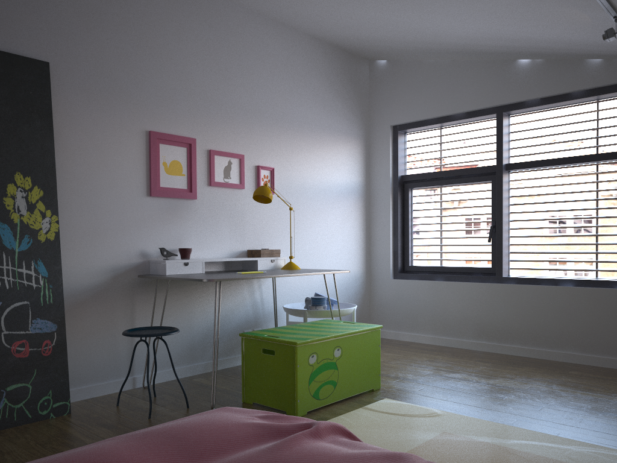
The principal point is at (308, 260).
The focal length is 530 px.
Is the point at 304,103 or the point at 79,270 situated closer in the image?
the point at 79,270

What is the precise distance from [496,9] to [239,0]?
1.90 metres

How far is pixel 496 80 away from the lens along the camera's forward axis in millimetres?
4560

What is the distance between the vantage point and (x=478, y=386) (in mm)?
3518

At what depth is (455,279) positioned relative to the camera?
492cm

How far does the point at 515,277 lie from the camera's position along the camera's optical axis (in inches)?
180

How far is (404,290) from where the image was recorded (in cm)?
523

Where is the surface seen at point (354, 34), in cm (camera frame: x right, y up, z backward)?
(39, 190, -448)

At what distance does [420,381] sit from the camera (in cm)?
366

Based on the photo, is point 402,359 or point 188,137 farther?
point 402,359

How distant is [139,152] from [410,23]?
216 cm

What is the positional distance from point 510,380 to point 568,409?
66cm

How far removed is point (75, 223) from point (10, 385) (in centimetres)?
100

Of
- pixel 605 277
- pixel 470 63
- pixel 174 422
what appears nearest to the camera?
pixel 174 422

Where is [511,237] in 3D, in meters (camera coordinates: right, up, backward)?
(1.79, 0.20, -4.68)

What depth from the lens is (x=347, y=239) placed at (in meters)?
5.23

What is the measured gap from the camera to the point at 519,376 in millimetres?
3782

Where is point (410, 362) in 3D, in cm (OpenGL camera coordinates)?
(81, -81, -426)

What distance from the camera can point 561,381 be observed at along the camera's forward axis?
11.9 ft

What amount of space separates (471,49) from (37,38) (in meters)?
3.19

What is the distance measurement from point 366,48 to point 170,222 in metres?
2.56

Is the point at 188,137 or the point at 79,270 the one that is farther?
the point at 188,137

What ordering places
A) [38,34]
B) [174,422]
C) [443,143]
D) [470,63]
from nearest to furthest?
[174,422]
[38,34]
[470,63]
[443,143]
